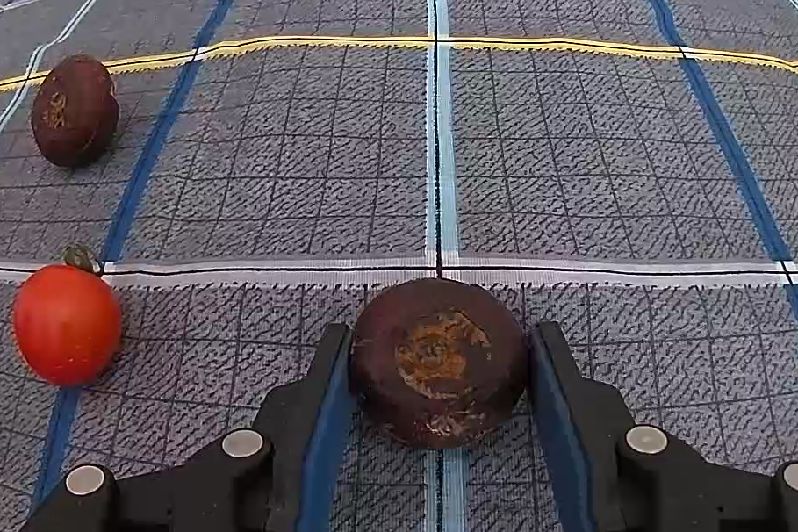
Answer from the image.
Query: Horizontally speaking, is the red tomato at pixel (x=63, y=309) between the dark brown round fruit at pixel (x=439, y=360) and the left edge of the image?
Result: yes
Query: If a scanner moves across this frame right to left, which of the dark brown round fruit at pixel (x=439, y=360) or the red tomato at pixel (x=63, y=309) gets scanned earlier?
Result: the dark brown round fruit
